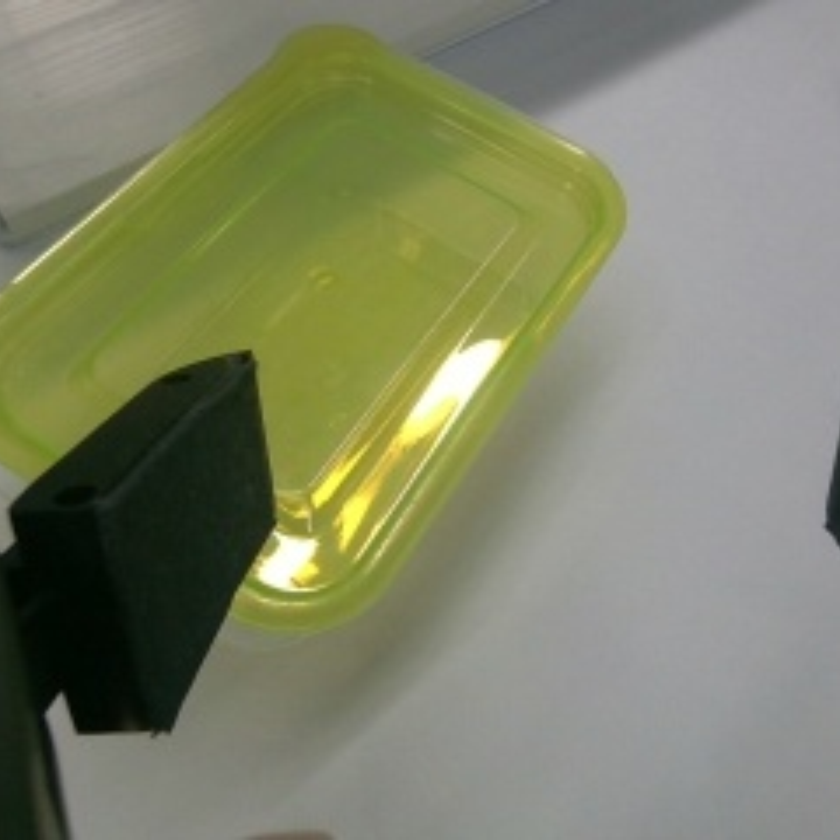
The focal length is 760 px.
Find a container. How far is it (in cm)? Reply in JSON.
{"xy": [302, 334], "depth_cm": 23.0}
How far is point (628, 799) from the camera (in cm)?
18.4
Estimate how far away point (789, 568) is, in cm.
21.8
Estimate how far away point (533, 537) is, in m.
0.21
